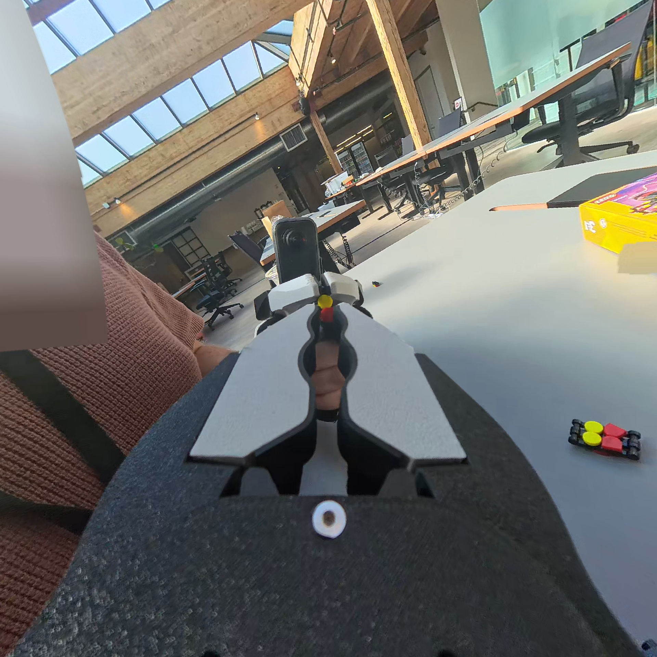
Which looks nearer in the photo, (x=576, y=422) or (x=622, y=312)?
(x=576, y=422)

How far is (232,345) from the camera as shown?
316.2 centimetres

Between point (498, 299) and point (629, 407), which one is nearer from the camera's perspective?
point (629, 407)

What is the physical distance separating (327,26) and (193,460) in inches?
258.34

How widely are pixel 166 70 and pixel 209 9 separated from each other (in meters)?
0.828

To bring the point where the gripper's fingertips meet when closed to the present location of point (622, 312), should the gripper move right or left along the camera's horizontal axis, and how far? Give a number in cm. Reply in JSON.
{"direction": "right", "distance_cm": 24.6}

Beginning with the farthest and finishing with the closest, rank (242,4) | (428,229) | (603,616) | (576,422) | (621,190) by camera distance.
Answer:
(242,4) → (428,229) → (621,190) → (576,422) → (603,616)

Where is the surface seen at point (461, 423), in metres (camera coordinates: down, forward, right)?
(0.025, 0.072, 0.035)

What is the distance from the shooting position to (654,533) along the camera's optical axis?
12.8 centimetres

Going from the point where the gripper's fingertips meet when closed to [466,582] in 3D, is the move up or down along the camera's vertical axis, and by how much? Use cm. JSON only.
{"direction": "down", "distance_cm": 4.9}

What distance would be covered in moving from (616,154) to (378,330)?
11.609 ft

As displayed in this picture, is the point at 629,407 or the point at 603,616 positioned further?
the point at 629,407

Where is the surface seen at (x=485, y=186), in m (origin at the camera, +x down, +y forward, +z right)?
(-1.780, 3.450, 1.968)

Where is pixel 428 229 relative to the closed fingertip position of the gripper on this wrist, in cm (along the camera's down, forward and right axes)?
(-23.5, 54.0, 24.9)

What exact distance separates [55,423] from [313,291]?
0.173 metres

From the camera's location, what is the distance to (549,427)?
18.6 centimetres

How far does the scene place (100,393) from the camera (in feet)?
0.615

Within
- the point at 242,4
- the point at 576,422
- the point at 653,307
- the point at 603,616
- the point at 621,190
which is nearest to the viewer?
the point at 603,616

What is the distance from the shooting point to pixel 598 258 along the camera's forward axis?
0.973 feet

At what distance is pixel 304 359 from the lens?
96mm

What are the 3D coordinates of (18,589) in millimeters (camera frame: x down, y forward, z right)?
(118, 124, -140)

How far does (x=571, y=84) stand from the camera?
1.723 m

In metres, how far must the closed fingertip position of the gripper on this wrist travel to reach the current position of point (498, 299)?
0.271

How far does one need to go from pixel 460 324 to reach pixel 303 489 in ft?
0.793

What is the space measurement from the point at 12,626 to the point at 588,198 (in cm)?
68.3

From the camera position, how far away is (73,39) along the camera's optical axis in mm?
3460

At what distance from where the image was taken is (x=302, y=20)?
4748 mm
